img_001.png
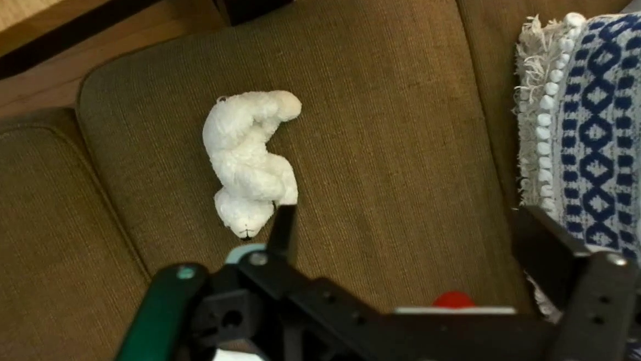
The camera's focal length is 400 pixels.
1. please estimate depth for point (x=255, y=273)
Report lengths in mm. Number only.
109
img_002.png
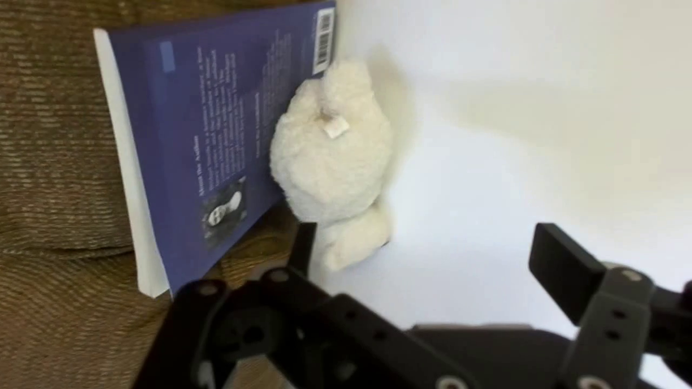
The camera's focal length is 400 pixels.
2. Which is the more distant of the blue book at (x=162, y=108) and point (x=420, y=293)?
point (x=420, y=293)
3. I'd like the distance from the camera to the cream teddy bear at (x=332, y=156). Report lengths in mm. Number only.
296
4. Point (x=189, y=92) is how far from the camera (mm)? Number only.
215
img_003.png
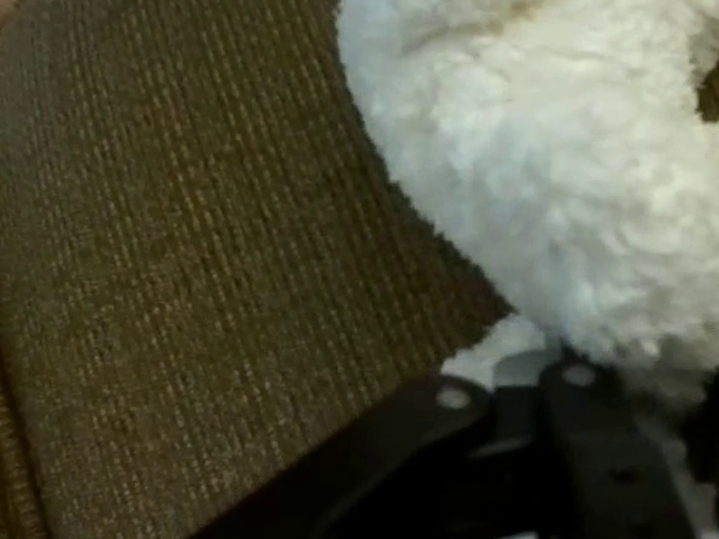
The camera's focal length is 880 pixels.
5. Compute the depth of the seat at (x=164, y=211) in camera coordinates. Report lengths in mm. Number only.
259
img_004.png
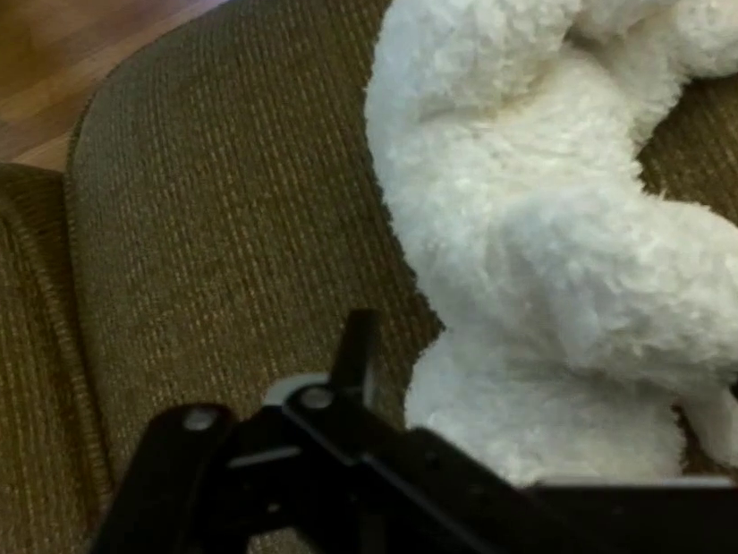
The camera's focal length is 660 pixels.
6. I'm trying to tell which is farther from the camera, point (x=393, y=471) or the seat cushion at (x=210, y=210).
seat cushion at (x=210, y=210)
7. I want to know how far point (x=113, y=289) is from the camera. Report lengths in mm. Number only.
271
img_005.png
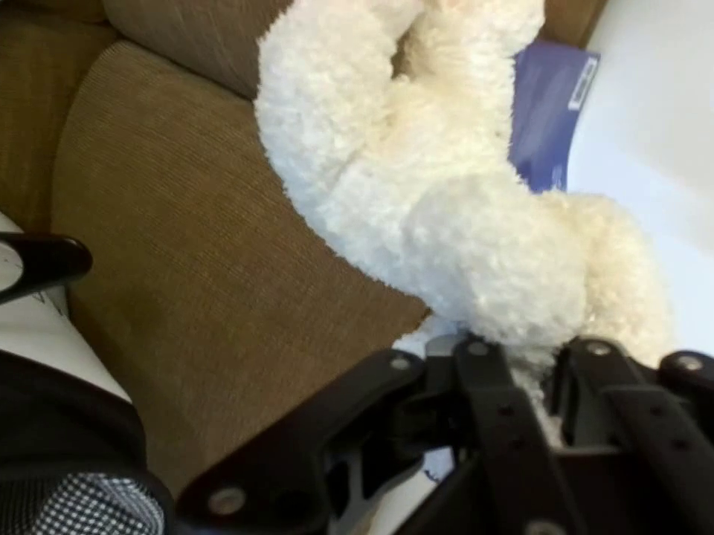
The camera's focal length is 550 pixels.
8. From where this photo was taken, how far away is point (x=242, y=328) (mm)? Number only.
515
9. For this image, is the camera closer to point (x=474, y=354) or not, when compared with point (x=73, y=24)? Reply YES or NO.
YES.
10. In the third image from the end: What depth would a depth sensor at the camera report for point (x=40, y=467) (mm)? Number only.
276
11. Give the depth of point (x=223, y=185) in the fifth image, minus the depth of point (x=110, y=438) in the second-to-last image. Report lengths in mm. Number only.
252
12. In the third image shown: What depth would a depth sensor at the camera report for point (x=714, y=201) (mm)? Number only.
137
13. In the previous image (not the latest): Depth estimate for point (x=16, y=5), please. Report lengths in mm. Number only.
1041
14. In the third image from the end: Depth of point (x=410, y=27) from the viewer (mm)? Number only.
172
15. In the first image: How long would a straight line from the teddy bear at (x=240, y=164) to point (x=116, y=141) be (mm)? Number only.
175
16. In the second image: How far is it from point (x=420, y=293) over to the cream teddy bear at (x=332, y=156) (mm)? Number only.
158
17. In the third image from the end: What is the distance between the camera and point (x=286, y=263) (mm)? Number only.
240
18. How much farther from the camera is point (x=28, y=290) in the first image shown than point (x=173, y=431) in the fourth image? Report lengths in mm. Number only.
412
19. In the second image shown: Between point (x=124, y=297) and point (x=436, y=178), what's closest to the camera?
point (x=124, y=297)
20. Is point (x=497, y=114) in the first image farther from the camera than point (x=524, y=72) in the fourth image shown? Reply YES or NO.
YES.
